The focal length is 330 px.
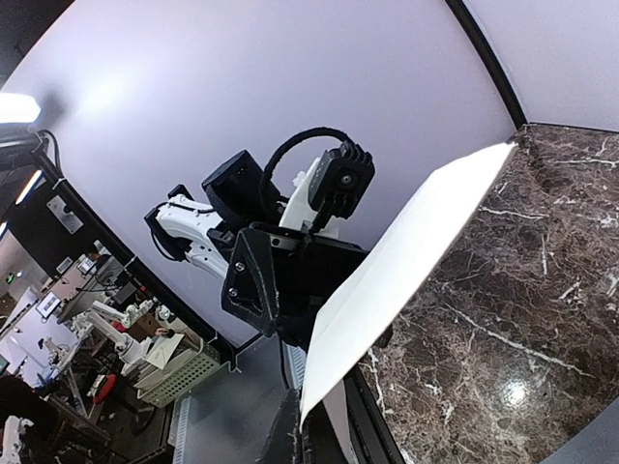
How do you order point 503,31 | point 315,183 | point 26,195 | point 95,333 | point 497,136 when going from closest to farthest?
1. point 315,183
2. point 503,31
3. point 26,195
4. point 497,136
5. point 95,333

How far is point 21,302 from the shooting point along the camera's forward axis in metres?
2.851

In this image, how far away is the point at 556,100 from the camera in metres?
0.584

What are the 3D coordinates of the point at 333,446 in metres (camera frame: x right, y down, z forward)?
(0.007, 0.047, 0.063)

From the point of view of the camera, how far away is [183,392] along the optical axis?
814 mm

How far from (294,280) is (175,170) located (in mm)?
512

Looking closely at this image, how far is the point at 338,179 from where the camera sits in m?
0.234

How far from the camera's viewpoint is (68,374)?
2.659 metres

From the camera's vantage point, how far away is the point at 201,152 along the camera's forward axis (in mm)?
670

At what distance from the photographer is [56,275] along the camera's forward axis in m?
0.681

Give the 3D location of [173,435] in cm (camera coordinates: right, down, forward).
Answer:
(-31.9, 51.1, 68.6)

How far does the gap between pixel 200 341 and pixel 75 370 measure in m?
3.122

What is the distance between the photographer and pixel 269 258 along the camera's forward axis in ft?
0.707

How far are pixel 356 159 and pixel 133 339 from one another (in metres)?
1.320

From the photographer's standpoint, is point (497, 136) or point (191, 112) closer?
point (191, 112)

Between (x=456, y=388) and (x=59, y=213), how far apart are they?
0.954 meters

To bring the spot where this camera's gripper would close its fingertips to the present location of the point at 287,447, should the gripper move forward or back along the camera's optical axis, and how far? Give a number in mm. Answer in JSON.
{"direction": "back", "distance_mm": 31}

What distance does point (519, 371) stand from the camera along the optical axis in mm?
328

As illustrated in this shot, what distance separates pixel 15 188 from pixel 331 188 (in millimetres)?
812

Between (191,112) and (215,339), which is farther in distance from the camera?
(215,339)

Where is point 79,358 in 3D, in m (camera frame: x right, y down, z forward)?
(-2.387, 1.358, 2.865)

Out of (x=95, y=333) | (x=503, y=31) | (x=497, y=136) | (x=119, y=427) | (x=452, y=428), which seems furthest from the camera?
(x=95, y=333)

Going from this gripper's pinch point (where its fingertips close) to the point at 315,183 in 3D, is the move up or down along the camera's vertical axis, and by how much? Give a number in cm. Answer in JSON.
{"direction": "up", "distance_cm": 8.8}

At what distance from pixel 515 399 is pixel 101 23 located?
986 millimetres

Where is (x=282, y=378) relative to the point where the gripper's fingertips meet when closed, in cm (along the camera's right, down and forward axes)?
(-3.6, 24.3, 53.4)

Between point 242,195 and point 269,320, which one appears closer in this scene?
point 269,320

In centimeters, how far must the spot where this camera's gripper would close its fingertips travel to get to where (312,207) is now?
17.3
